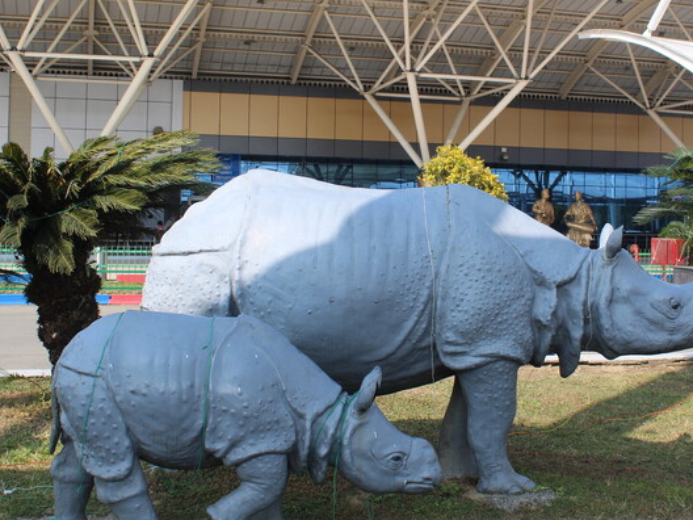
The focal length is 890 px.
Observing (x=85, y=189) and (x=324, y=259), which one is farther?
(x=85, y=189)

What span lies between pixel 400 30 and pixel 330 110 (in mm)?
5272

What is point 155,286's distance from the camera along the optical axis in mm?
5440

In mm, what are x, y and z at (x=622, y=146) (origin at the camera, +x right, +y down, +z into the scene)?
(11520, -4732, 36544)

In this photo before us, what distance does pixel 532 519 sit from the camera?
541 centimetres

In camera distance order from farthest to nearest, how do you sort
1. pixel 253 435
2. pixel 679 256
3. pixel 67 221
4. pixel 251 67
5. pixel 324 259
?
pixel 251 67 > pixel 679 256 > pixel 67 221 > pixel 324 259 > pixel 253 435

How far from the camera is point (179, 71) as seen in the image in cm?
3214

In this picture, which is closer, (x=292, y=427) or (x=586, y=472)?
(x=292, y=427)

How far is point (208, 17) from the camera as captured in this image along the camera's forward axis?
91.3ft

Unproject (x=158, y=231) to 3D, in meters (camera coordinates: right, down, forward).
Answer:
(-1.88, -0.29, 9.05)

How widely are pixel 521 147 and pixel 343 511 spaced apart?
102 feet

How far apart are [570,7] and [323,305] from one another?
25062mm

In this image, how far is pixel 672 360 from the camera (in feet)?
37.1

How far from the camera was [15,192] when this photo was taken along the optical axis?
7.57m

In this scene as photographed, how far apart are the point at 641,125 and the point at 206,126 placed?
705 inches

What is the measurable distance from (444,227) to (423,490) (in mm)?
1699

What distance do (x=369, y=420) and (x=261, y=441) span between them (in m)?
0.53

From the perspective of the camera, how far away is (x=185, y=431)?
4347mm

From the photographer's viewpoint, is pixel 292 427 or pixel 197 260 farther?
pixel 197 260

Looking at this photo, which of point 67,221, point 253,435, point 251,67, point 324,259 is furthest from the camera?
point 251,67

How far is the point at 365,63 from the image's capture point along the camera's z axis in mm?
31783

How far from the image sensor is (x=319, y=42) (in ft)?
98.9

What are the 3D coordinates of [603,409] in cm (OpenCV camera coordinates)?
(254, 147, 877)
